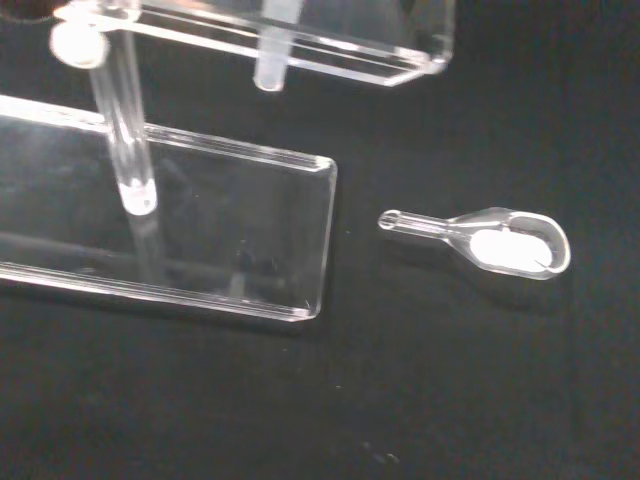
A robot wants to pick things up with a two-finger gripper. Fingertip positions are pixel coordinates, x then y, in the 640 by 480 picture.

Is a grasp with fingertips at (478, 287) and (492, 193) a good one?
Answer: Yes

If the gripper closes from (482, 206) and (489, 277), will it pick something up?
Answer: Yes

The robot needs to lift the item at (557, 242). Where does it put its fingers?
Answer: [[475, 274], [476, 200]]

